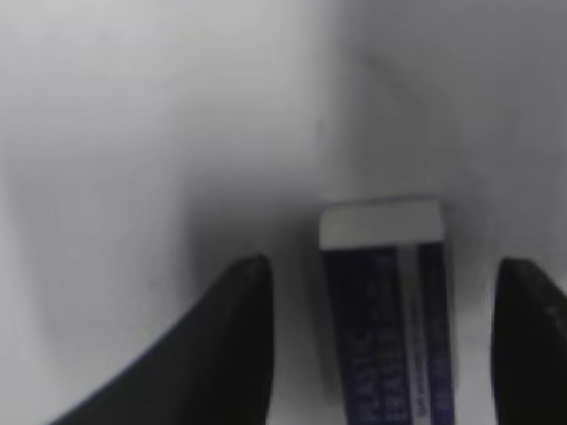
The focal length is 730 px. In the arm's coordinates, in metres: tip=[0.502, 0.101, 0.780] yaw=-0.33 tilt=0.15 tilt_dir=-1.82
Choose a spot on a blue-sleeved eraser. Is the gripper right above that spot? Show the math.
Blue-sleeved eraser: at (391, 321)
Going straight down, the gripper lands at: (380, 309)
Error right in the image ≈ 0.002 m
Error up in the image ≈ 0.001 m
Image right, in the arm's axes = (cos(yaw), sin(yaw)) = (cos(-0.33), sin(-0.33)) = (0.946, -0.324)
Image up, in the arm's axes = (-sin(yaw), cos(yaw)) = (0.324, 0.946)
Move = error right · image right + error up · image up = 0.002 · (0.946, -0.324) + 0.001 · (0.324, 0.946) = (0.002, 0.000) m
Goal = tip + move = (0.502, 0.101) + (0.002, 0.000) = (0.504, 0.101) m
Distance to move = √(0.002² + 0.000²) = 0.002 m
Lined up (within 0.02 m)? 0.002 < 0.02, so yes
